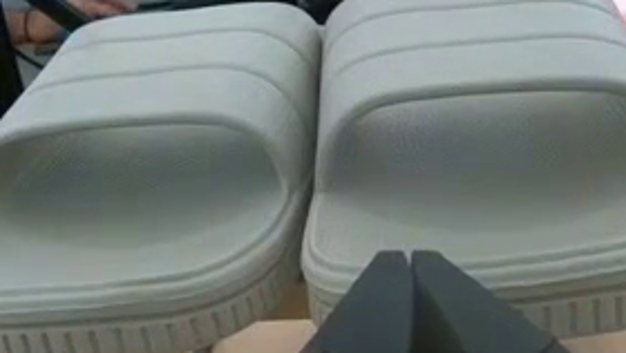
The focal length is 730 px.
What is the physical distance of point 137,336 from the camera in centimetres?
15.0

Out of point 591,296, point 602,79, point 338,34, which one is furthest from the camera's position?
point 338,34

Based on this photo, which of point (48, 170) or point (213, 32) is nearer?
point (48, 170)

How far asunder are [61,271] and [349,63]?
92 mm

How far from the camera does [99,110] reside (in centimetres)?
19.8

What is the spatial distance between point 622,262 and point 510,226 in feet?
0.084

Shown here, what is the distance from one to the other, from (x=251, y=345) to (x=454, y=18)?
0.275 meters

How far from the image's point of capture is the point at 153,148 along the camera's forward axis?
19.2cm

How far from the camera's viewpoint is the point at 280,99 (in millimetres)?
202

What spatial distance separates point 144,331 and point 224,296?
0.059 ft

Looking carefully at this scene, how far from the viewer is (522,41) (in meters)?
0.189

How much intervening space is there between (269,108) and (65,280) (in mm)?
69

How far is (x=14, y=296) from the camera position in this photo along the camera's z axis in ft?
0.511

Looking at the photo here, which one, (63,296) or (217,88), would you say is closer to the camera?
(63,296)

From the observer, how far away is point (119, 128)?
0.633 ft

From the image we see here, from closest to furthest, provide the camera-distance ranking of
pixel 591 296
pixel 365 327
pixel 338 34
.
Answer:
1. pixel 365 327
2. pixel 591 296
3. pixel 338 34

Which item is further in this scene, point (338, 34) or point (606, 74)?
point (338, 34)

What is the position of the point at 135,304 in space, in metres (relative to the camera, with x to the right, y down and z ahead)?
(-0.036, 0.026, 0.150)

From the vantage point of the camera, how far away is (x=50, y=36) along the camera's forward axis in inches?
29.46

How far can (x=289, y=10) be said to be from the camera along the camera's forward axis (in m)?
0.240

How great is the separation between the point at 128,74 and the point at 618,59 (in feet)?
0.444

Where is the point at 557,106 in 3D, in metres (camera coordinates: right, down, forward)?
(0.059, -0.017, 0.173)

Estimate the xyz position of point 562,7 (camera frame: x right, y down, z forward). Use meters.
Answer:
(0.072, -0.049, 0.206)
